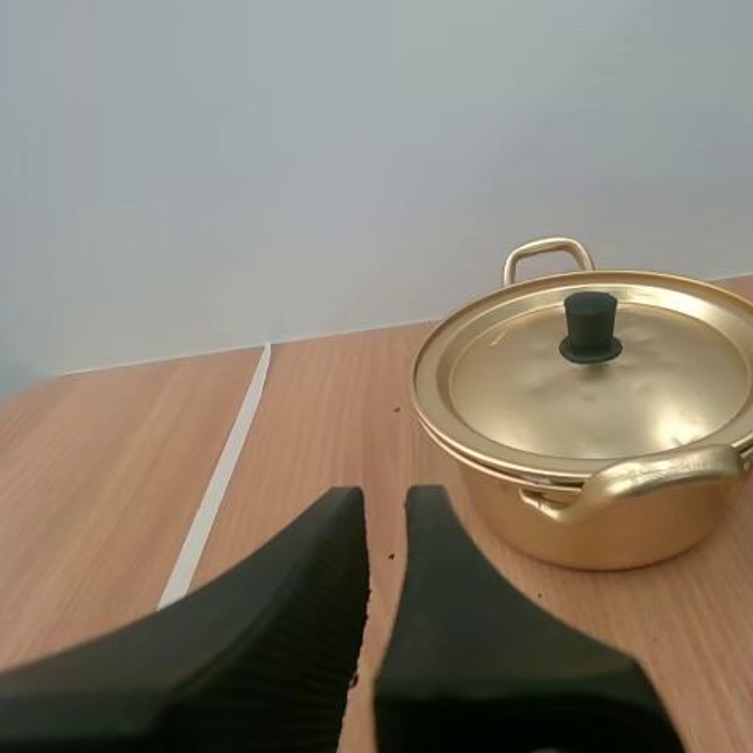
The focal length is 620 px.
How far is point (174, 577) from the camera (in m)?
0.304
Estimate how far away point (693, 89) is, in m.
0.418
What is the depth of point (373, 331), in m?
0.498
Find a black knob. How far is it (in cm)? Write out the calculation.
Location: (591, 327)
Opposite edges: (590, 292), (590, 363)
Size in pixels = 363 - 292 = 71 px
Real size ≈ 3.2 cm
Depth = focal length * real size / size in pixels = 620 * 3.2 / 71 = 27.9 cm
